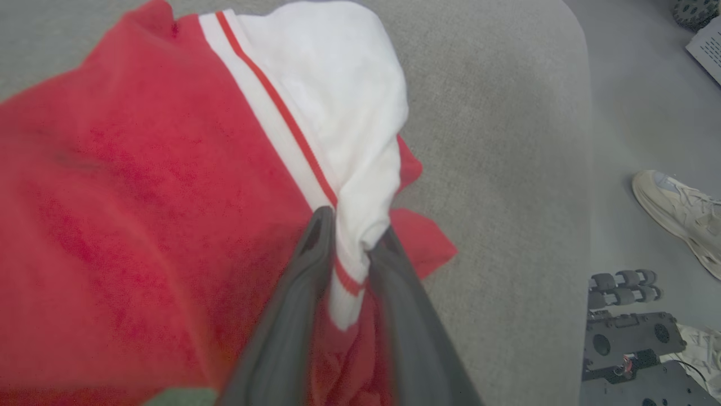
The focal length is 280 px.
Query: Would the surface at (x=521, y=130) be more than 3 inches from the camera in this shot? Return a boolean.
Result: true
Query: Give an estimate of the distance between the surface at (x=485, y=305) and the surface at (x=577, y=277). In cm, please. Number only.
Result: 6.7
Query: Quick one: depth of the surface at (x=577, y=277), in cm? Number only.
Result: 15.4
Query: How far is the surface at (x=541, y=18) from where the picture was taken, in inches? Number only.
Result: 10.7
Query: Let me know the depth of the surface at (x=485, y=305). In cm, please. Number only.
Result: 13.3
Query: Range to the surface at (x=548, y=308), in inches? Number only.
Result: 5.6
